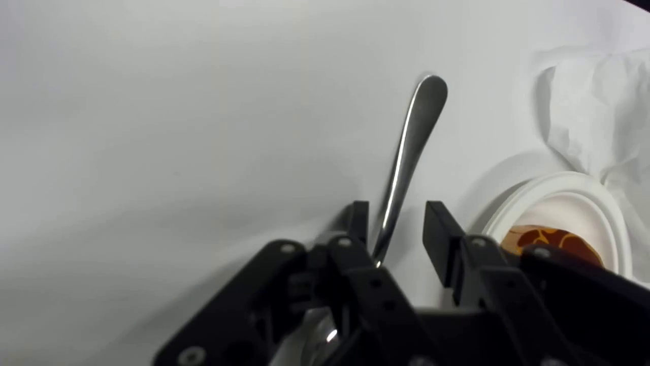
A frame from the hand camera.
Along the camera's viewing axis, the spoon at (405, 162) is 18 centimetres out.
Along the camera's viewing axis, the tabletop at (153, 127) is 14 centimetres out.
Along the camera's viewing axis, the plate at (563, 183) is 21 centimetres out.
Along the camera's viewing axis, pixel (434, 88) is 19 centimetres out.
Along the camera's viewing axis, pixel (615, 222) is 24 centimetres out.
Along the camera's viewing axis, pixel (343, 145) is 17 centimetres out.
